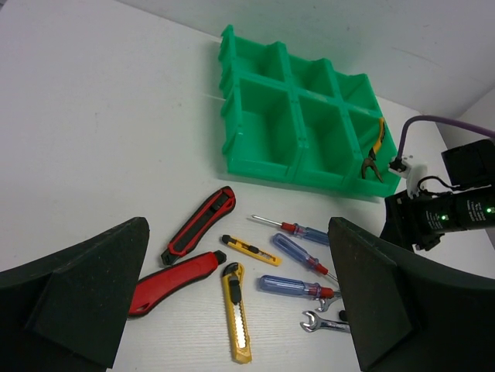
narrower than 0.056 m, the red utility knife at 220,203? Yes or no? Yes
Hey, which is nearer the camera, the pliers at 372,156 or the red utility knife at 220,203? Weighing the pliers at 372,156 against the red utility knife at 220,203 for camera distance, the nearer is the red utility knife.
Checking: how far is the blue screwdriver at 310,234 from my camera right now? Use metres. The distance between the lens and the blue screwdriver at 310,234 is 0.508 m.
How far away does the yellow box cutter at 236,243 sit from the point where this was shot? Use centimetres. From the viewpoint of this photo, the yellow box cutter at 236,243 is 45.1 cm away.
